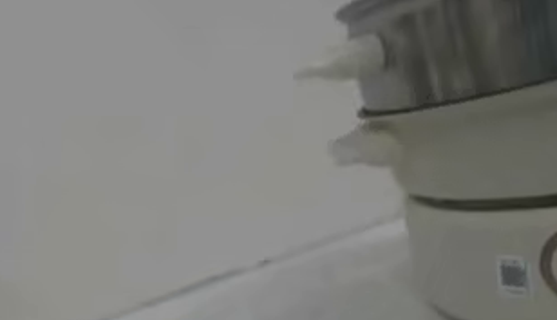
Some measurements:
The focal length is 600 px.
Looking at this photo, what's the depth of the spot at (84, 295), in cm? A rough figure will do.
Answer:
It's 68 centimetres away.
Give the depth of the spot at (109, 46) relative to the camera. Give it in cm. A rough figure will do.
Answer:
65 centimetres.
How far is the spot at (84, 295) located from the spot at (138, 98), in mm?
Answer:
My estimate is 242 millimetres.
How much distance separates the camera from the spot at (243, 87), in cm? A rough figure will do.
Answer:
67 centimetres.
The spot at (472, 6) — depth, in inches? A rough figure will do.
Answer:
It's about 13 inches away.
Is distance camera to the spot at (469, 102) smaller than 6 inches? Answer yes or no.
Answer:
no
